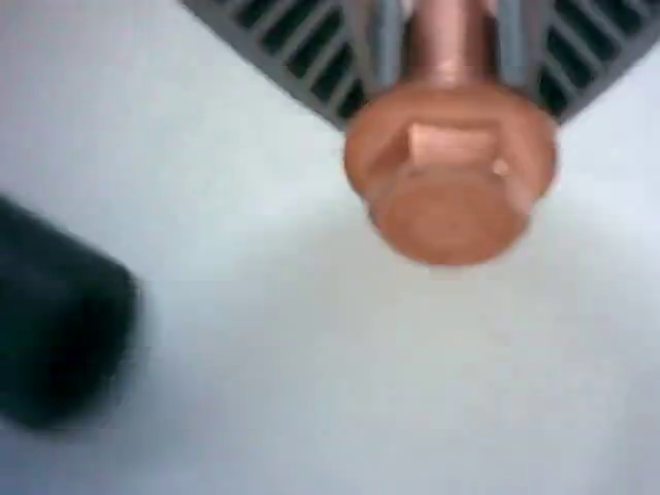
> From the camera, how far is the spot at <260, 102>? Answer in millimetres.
I'd say 114 millimetres.
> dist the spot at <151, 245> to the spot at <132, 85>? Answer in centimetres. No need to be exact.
Just about 5 centimetres.
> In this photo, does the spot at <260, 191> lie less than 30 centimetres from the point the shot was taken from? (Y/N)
Y
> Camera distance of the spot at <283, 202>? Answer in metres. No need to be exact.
Somewhere near 0.13 metres.
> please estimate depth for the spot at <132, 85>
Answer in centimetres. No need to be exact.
Roughly 12 centimetres from the viewpoint.
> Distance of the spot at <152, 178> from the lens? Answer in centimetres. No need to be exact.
13 centimetres, roughly.
